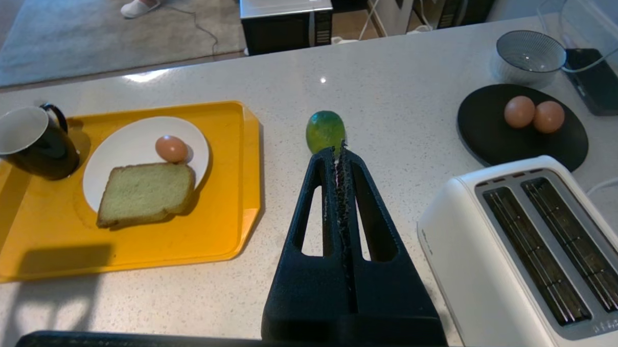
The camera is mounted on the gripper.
Which would the camera see as farther away: pixel (499, 90) or the white toaster at pixel (531, 246)?
=> pixel (499, 90)
Is the striped bowl at pixel (530, 54) in excess of 40 cm from the lens? Yes or no?
=> yes
120 cm — is the black plate at pixel (524, 138) closer than that to the camera? Yes or no?
=> yes
